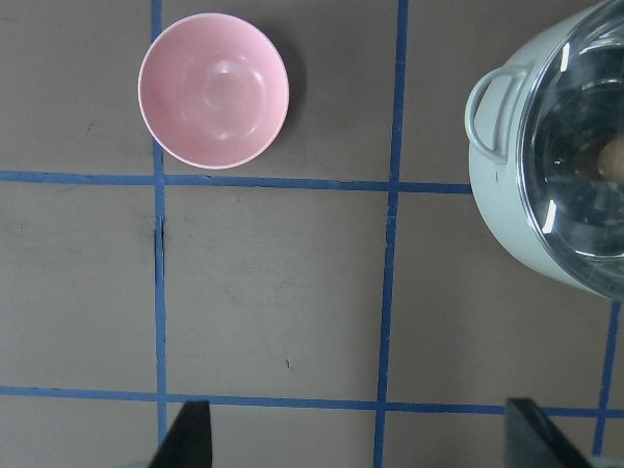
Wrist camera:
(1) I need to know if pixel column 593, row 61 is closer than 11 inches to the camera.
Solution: No
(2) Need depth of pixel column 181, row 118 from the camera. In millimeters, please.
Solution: Approximately 466 millimeters
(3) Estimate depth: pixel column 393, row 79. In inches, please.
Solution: Approximately 18.6 inches
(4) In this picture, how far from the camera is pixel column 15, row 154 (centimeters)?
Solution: Approximately 49.7 centimeters
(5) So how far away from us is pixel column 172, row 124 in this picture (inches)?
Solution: Approximately 17.9 inches
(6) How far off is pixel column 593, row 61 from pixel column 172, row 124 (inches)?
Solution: Approximately 14.9 inches
